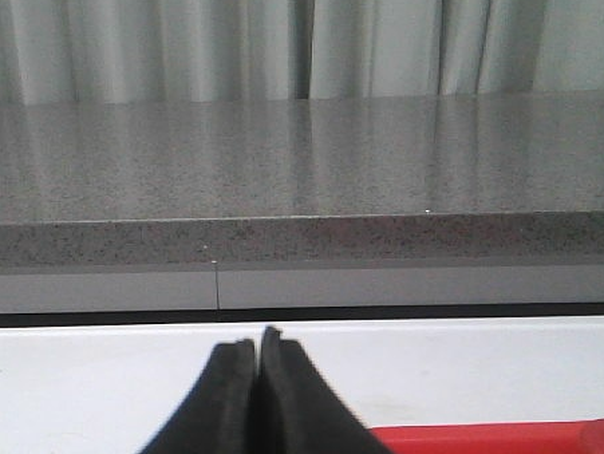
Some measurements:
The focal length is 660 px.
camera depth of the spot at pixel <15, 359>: 20 in
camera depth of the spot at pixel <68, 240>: 21 in
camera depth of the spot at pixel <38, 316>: 23 in
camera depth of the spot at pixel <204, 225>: 21 in
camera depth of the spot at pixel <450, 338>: 22 in
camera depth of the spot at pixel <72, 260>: 22 in
